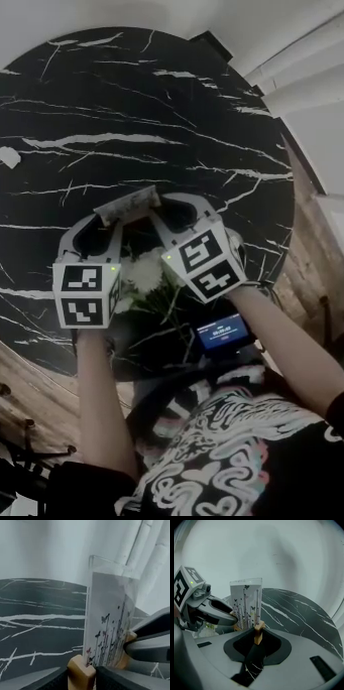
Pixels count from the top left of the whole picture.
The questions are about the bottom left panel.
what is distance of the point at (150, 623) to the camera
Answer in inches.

5.6 inches

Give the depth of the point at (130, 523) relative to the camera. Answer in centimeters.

46.4 centimeters

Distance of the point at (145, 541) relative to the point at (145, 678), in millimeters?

628 millimeters

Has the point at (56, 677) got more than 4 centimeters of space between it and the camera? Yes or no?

Yes

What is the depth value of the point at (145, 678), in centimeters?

6.8 centimeters

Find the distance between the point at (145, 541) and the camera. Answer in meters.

0.482 meters

